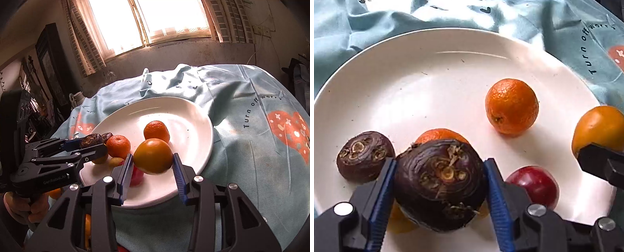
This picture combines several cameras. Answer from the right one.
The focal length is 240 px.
farther item, the white plate located at (439, 73) vs point (321, 17) = point (321, 17)
d(the mandarin located at (511, 106), the red fruit located at (534, 187)) = 6.6 cm
the dark purple round fruit located at (439, 185) or the mandarin located at (511, 106) farther away = the mandarin
